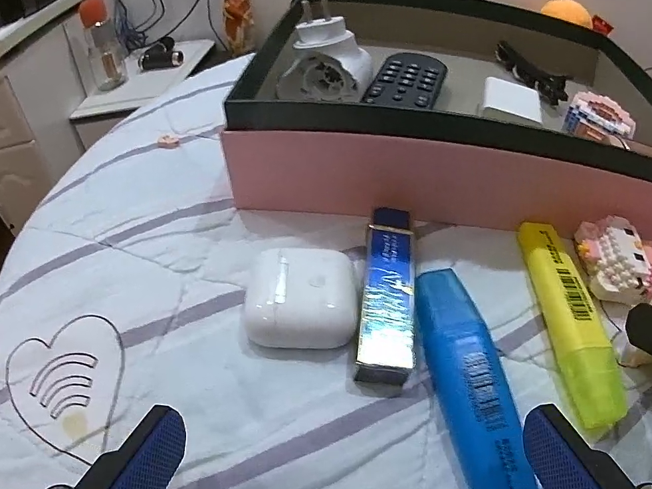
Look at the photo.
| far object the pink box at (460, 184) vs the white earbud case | The pink box |
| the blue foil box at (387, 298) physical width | 20 millimetres |
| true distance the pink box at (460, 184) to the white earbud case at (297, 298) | 89 millimetres |
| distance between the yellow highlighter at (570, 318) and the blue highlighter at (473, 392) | 55 millimetres |
